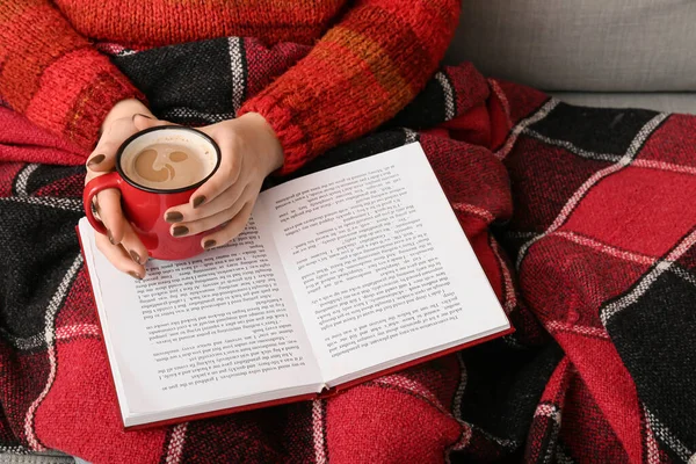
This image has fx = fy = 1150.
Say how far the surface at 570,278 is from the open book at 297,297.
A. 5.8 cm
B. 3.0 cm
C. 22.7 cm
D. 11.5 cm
C
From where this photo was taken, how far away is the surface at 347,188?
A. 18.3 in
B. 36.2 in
B
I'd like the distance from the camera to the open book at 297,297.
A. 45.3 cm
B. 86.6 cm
B
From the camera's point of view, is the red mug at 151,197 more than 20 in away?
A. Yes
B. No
A
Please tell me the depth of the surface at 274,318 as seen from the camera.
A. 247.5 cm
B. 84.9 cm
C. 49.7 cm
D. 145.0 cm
B
